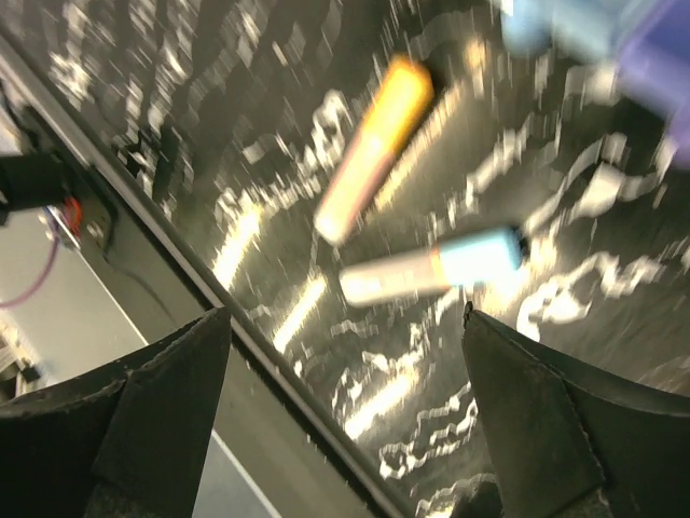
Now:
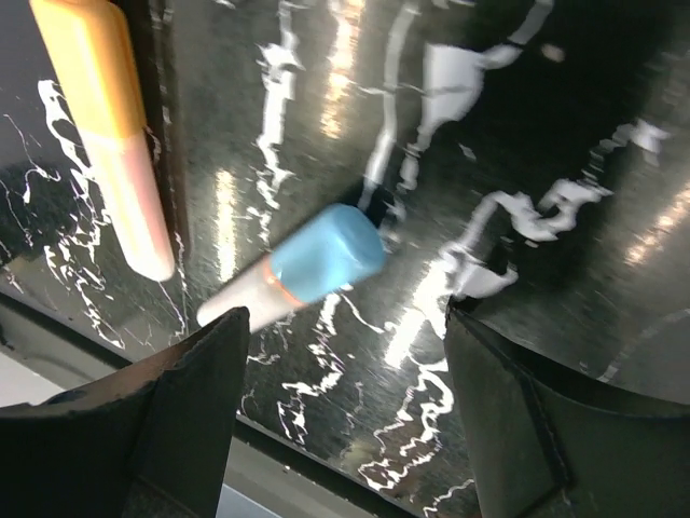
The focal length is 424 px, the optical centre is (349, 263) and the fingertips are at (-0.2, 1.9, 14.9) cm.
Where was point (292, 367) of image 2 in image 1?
[383, 339]
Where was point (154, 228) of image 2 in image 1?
[357, 207]
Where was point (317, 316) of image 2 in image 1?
[432, 302]
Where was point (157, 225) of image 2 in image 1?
[361, 206]
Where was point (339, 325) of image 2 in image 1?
[447, 312]
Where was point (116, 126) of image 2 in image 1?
[393, 143]
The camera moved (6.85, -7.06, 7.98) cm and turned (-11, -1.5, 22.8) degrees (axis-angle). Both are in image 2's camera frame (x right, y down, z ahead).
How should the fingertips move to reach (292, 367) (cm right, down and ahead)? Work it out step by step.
In image 1: (383, 339)
Lens distortion: small
Corrected for the turn = (383, 339) rotated by (11, 1.5, -22.8) degrees = (404, 238)
Disparity in y = 238 − 367 = -129 px
Pixels from centre = 238 − 263 = -25 px
Depth = (focal length × move down − pixels from centre × move ahead) ÷ disparity = (424 × (-7.06) − (-25) × 7.98) ÷ (-129) = (-2993.44 − (-199.5)) ÷ (-129) = -2793.94 ÷ (-129) = 21.7 cm
Right of the camera = (x − centre x) × depth ÷ focal length = (292 − 349) × 21.7 ÷ 424 = -2.9 cm
Down from the camera = (y − centre y) × depth ÷ focal length = (367 − 263) × 21.7 ÷ 424 = 5.3 cm
Offset = (right, down, depth) − fingertips = (-2.9, 5.3, 21.7) − (-0.2, 1.9, 14.9) = (-2.7, 3.4, 6.8) cm
Between the fingers? no
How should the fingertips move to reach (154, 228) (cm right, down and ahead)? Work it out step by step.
In image 1: (357, 207)
Lens distortion: small
Corrected for the turn = (357, 207) rotated by (11, 1.5, -22.8) degrees = (329, 122)
Disparity in x = 329 − 154 = 175 px
Pixels from centre = 329 − 349 = -20 px
Depth = (focal length × move right − pixels from centre × move ahead) ÷ disparity = (424 × 6.85 − (-20) × 7.98) ÷ 175 = (2904.4 − (-159.6)) ÷ 175 = 3064 ÷ 175 = 17.5 cm
Right of the camera = (x − centre x) × depth ÷ focal length = (154 − 349) × 17.5 ÷ 424 = -8.0 cm
Down from the camera = (y − centre y) × depth ÷ focal length = (228 − 263) × 17.5 ÷ 424 = -1.4 cm
Offset = (right, down, depth) − fingertips = (-8.0, -1.4, 17.5) − (-0.2, 1.9, 14.9) = (-7.8, -3.3, 2.6) cm
Between the fingers? no
